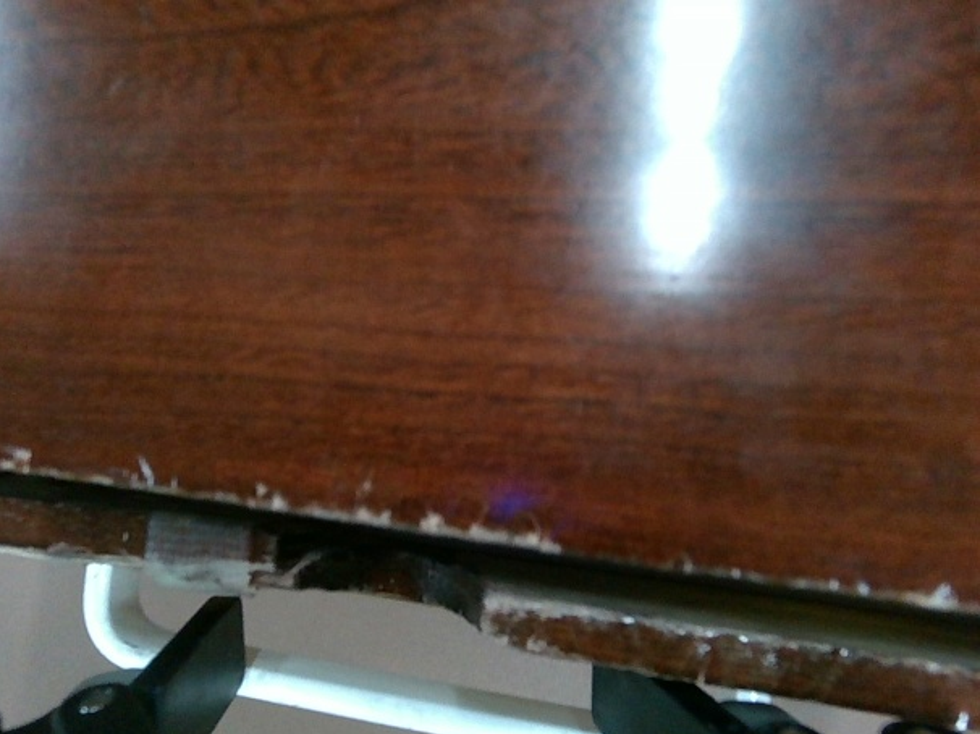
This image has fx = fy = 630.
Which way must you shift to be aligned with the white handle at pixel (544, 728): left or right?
right
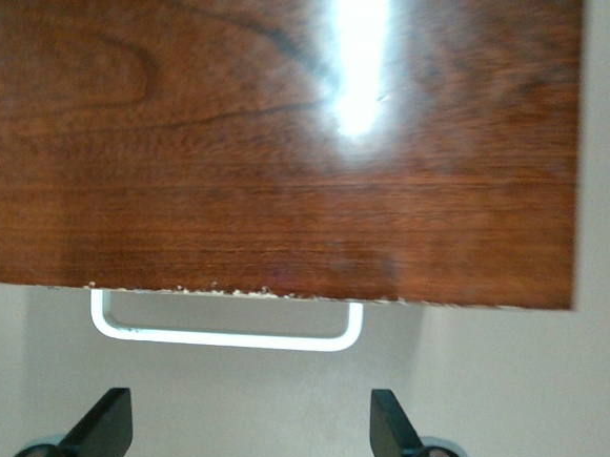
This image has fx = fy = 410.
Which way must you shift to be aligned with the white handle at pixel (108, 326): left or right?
left
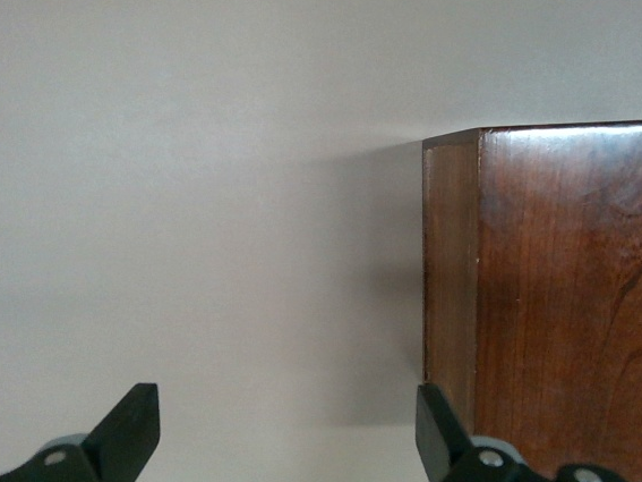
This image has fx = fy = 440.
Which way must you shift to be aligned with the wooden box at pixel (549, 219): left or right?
right
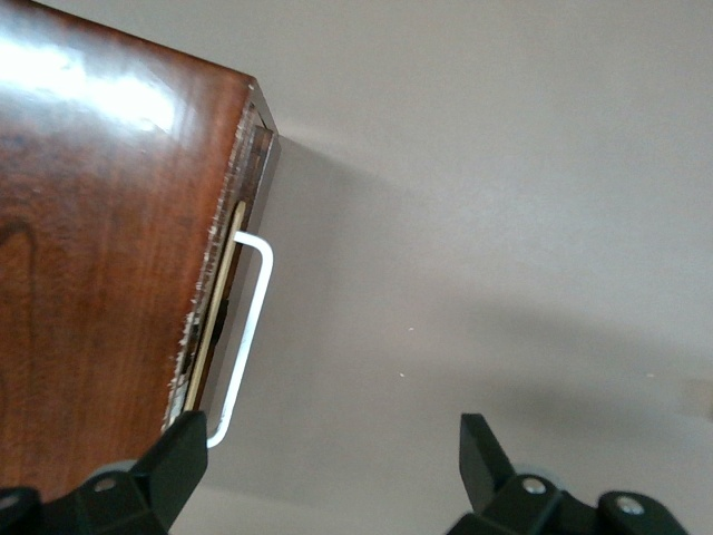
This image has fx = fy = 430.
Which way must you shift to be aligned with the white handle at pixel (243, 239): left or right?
left
